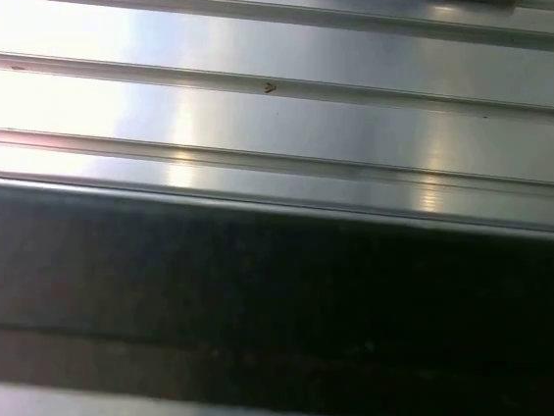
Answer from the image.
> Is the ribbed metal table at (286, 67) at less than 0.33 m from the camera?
yes
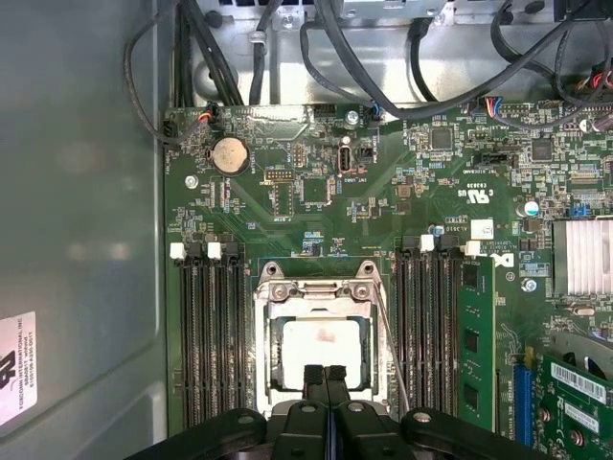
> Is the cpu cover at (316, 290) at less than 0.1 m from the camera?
no
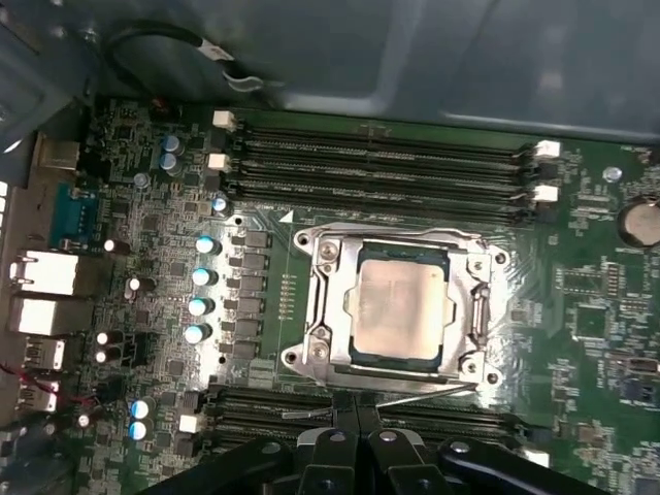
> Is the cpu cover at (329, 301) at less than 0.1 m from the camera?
no
